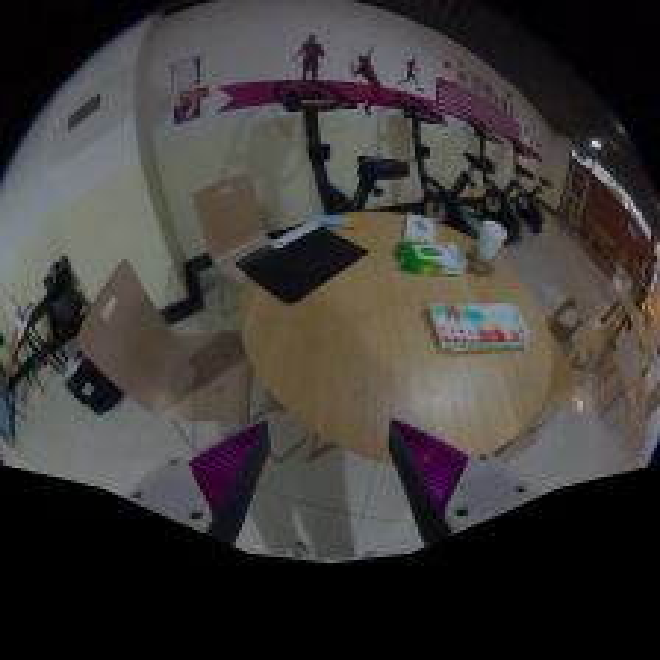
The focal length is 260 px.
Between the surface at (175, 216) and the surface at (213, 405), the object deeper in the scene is the surface at (175, 216).
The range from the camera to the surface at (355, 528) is 85.1 cm.
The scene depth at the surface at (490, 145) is 252.1 cm.
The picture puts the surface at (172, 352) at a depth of 84.8 cm.
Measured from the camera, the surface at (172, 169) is 128.9 cm away.
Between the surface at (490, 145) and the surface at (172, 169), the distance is 411.6 cm.
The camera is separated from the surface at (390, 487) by 97.4 cm.
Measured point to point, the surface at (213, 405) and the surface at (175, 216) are 159.0 cm apart.
